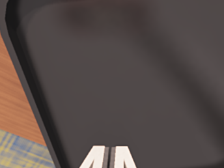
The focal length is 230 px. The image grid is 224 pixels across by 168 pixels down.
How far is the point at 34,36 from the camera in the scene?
0.179 metres

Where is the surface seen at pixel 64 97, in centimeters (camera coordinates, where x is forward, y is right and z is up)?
(20.6, -4.2, -1.3)

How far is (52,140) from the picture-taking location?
22.1 centimetres

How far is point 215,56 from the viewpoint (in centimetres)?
18.6

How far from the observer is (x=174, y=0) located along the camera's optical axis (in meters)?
0.165

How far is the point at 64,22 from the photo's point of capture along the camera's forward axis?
174mm

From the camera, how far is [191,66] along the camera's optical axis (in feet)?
0.627

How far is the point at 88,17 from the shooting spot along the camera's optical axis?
0.172 m

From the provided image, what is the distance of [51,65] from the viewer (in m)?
0.191
